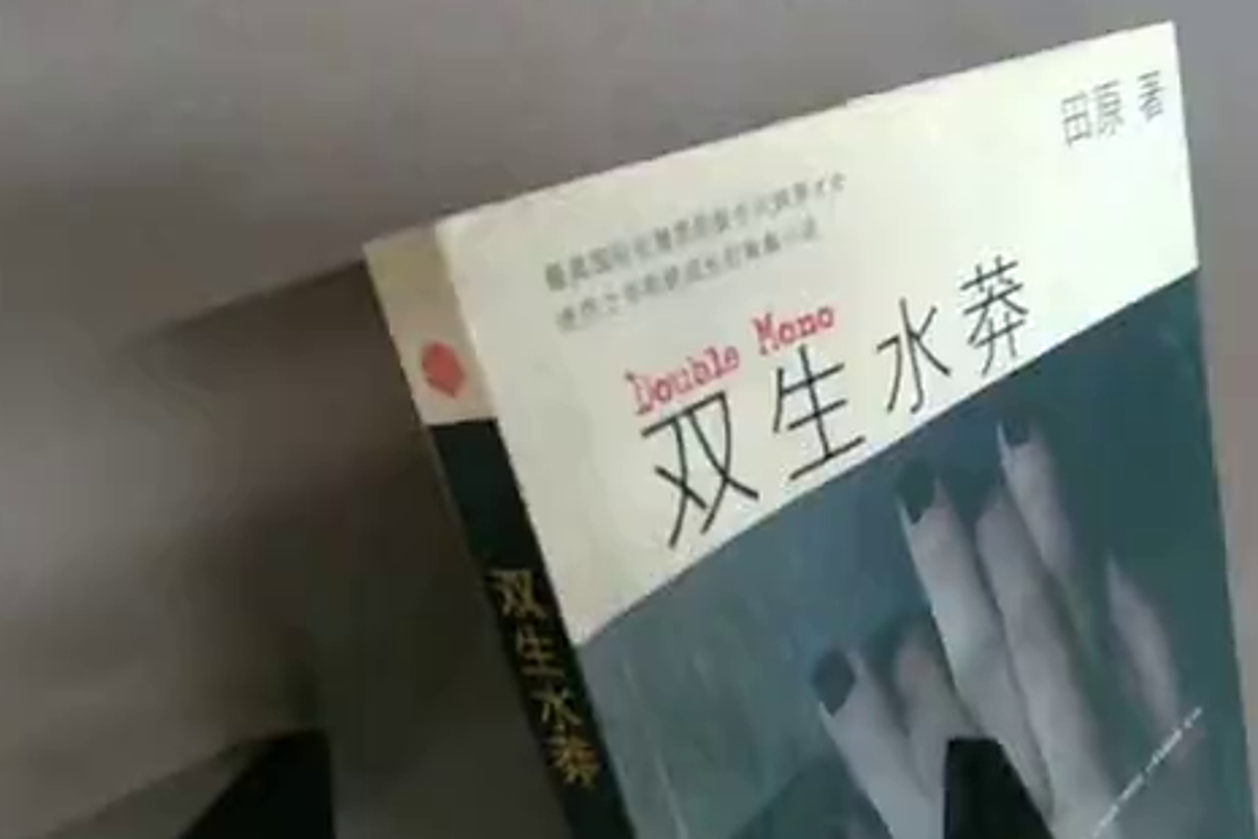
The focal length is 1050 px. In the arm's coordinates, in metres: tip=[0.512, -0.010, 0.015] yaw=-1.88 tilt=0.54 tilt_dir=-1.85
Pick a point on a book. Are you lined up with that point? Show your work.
Book: pixel (812, 410)
Where the gripper would land: (644, 753)
Offset right in the picture ≈ 0.019 m
Offset up in the picture ≈ 0.051 m
Picture right, in the arm's axes = (cos(yaw), sin(yaw)) = (cos(-1.88), sin(-1.88)) = (-0.304, -0.953)
Picture up, in the arm's axes = (-sin(yaw), cos(yaw)) = (0.953, -0.304)
Move = offset right * picture right + offset up * picture up = 0.019 * (-0.304, -0.953) + 0.051 * (0.953, -0.304) = (0.043, -0.034) m
Goal = tip + move = (0.512, -0.010) + (0.043, -0.034) = (0.555, -0.044) m
Distance to move = sqrt(0.043^2 + (-0.034)^2) = 0.055 m
Lined up (within 0.02 m)? 0.055 >= 0.02, so no
